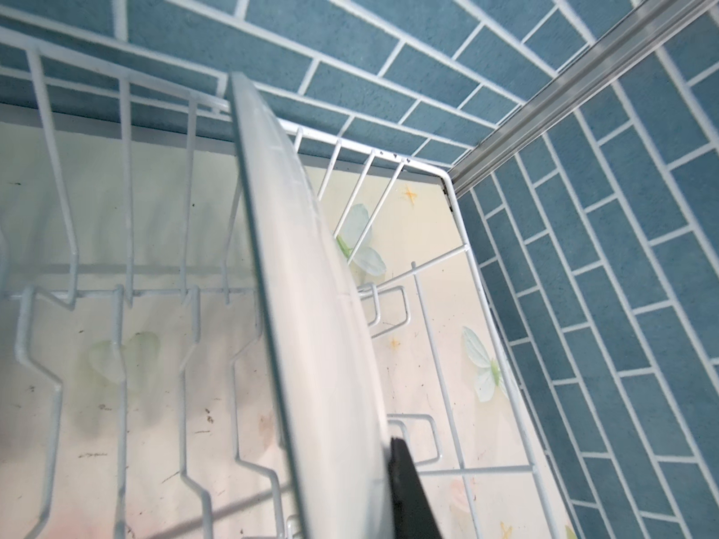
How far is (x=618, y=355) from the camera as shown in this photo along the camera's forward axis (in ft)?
1.170

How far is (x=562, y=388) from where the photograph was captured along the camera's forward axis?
0.408 metres

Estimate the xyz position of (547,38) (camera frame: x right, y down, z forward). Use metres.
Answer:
(0.193, -0.221, 0.311)

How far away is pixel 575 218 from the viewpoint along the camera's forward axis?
0.386 metres

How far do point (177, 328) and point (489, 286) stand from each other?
439 mm

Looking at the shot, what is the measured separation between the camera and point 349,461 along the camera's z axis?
6.0 cm

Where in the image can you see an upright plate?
(316, 327)

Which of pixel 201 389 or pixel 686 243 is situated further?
pixel 686 243

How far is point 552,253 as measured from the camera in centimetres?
41.0

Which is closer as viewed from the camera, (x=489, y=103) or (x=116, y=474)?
(x=116, y=474)

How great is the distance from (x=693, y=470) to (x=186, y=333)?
1.715 feet

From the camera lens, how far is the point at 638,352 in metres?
0.341

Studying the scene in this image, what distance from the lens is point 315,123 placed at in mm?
321

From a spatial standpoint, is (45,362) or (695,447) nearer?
(45,362)

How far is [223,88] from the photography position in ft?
0.847

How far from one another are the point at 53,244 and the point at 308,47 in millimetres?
215

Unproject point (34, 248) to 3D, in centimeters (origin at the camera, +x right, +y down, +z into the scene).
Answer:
(-18.8, -1.1, 18.5)

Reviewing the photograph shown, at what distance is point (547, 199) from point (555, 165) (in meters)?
0.042
